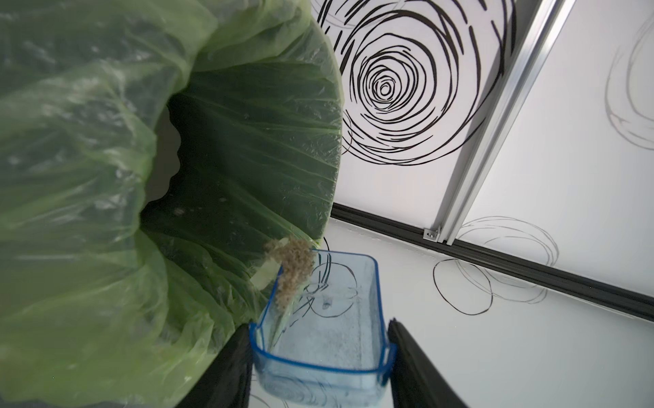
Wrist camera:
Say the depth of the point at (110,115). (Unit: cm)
Approximately 6.1 centimeters.

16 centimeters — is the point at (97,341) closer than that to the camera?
Yes.

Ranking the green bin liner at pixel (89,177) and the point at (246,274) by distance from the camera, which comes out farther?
The point at (246,274).

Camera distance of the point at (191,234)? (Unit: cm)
Approximately 23.3 centimeters.

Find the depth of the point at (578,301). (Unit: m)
Approximately 0.456 meters.

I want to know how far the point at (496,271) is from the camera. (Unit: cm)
Approximately 50.7 centimeters.

